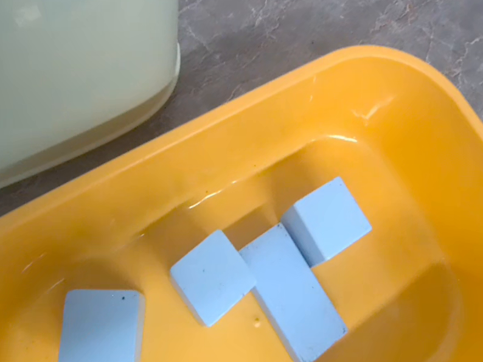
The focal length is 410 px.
### Facing the same way as the lens, would the blue cube @ 102,330 be off to your right or left?
left

### Is it false or true that the blue cube @ 102,330 lies on the side of the light-blue block @ 297,305 opposite the left?
false

